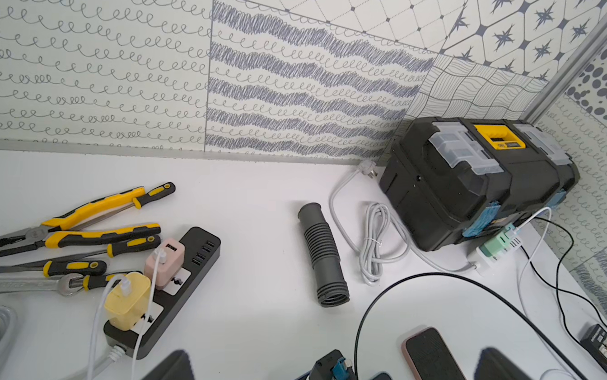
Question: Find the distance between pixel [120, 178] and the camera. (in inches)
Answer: The camera is 20.6 inches from pixel [120, 178].

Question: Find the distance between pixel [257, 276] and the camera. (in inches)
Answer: The camera is 18.4 inches from pixel [257, 276].

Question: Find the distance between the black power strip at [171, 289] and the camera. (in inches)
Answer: The camera is 15.5 inches from the black power strip at [171, 289].

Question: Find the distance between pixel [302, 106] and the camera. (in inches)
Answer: The camera is 23.9 inches from pixel [302, 106].

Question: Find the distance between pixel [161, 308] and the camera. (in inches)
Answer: The camera is 14.9 inches from pixel [161, 308].

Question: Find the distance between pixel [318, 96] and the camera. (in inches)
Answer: The camera is 23.6 inches from pixel [318, 96].

